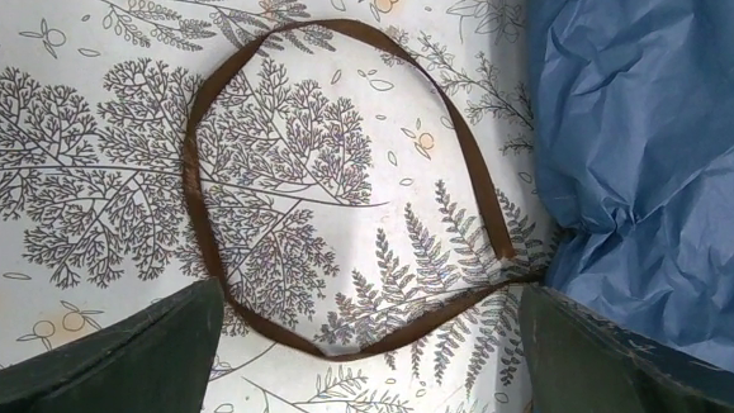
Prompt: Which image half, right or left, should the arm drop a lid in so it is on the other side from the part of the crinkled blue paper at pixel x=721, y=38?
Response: Left

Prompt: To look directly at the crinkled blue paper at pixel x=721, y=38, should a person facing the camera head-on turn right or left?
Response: Left

